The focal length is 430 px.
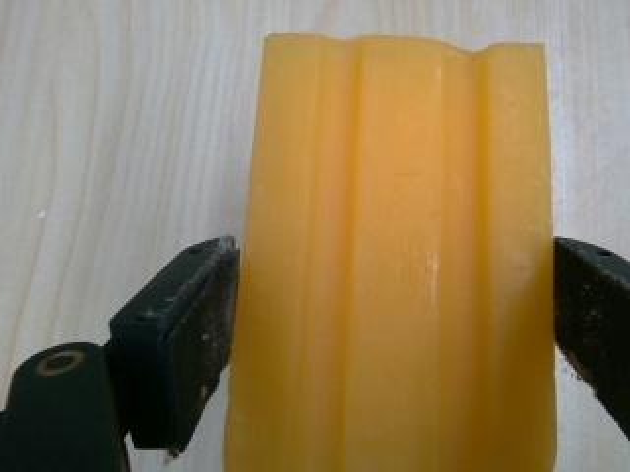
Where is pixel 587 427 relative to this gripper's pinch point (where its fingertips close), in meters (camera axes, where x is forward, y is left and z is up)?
(0.050, -0.089, -0.071)

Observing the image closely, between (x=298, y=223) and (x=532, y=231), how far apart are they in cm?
4.6

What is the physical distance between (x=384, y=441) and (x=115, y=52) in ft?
0.71

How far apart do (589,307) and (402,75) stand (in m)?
0.07

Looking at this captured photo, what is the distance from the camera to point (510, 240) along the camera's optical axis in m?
0.08

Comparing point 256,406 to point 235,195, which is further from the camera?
point 235,195

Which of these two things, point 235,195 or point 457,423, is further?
point 235,195

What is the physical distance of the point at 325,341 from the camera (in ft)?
0.26

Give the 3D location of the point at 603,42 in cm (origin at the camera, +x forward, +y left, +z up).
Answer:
(19.0, -13.7, 9.3)

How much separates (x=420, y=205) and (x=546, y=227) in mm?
27

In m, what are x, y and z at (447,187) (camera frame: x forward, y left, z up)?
(0.096, -0.031, 0.011)

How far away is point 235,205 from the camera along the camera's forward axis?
19.4 centimetres

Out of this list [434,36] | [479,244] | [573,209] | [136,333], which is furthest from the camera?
[434,36]

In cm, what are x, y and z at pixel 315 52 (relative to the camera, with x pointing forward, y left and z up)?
(10.4, 0.0, 4.5)

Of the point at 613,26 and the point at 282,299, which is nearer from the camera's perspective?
the point at 282,299

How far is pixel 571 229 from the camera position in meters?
0.18

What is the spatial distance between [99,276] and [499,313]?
0.561ft

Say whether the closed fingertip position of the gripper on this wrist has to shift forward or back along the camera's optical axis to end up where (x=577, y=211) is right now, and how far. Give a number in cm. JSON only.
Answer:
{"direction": "forward", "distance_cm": 6.6}

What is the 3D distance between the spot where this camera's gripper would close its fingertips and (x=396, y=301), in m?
0.03

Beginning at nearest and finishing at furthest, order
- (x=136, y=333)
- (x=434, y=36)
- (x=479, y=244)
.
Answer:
(x=136, y=333) → (x=479, y=244) → (x=434, y=36)

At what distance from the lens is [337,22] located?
0.21 m

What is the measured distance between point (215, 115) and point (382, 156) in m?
0.13

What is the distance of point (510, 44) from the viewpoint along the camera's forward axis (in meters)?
0.10

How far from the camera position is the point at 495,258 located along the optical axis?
8.2 cm

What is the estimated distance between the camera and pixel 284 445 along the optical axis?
0.07 m

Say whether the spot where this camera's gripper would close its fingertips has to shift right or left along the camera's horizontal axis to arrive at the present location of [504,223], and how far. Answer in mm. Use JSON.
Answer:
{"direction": "right", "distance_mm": 19}

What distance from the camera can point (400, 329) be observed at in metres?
0.08
